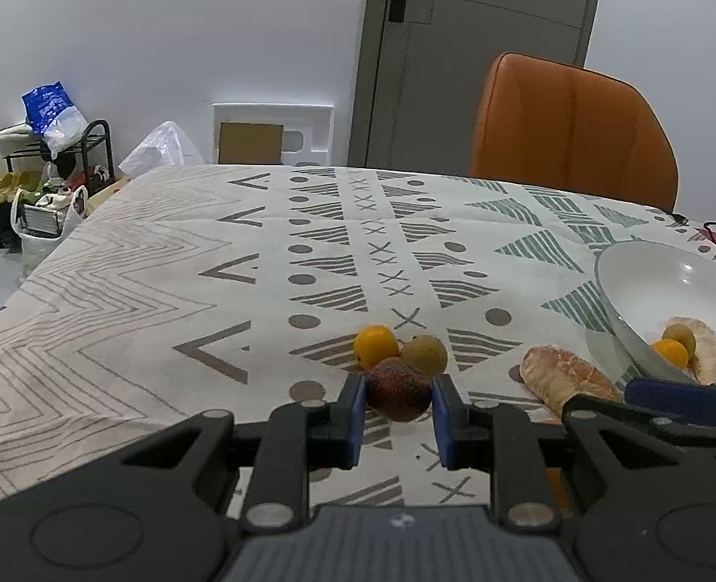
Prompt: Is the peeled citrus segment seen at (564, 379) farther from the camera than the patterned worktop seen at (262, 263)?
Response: No.

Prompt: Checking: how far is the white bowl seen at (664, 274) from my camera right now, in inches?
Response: 12.5

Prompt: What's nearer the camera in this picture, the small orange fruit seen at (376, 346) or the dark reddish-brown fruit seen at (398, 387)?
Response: dark reddish-brown fruit

